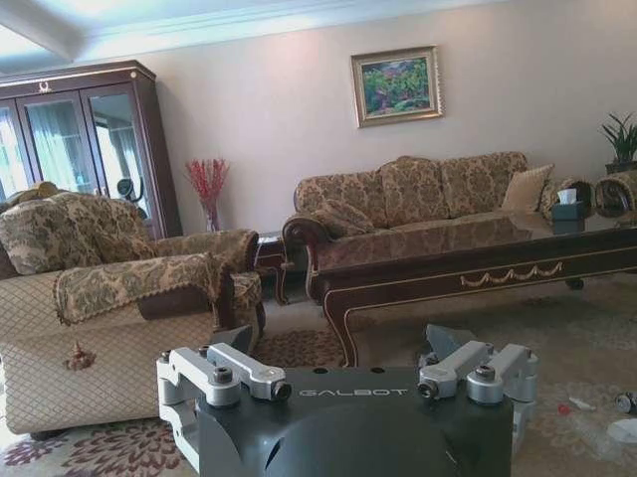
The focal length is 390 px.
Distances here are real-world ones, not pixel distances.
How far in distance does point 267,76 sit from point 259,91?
0.16 m

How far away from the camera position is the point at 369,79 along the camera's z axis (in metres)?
3.52

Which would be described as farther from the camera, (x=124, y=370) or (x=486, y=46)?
(x=486, y=46)

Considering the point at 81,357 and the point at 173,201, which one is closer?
the point at 81,357

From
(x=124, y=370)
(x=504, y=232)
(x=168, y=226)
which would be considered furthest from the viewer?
(x=168, y=226)

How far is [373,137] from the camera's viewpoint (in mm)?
3607

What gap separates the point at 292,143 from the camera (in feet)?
11.81

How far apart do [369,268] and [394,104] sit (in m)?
2.40

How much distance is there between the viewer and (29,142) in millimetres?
3131

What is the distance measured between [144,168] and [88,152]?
47.9cm

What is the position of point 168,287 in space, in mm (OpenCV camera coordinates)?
(-508, 144, 1312)

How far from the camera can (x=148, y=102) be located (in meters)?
3.29

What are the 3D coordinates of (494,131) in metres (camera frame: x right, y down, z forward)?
(1.610, -1.051, 3.613)

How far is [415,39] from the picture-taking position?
349.4cm

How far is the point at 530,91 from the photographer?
3.57 meters

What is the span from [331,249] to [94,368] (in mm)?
1226

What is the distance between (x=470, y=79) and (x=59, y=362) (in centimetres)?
369.7

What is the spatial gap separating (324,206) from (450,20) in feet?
6.98

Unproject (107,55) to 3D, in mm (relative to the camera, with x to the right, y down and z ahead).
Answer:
(-1884, -1687, 3444)

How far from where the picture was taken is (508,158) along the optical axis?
3359mm

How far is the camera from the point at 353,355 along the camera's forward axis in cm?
173.8

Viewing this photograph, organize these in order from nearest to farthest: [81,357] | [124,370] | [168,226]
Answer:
1. [81,357]
2. [124,370]
3. [168,226]
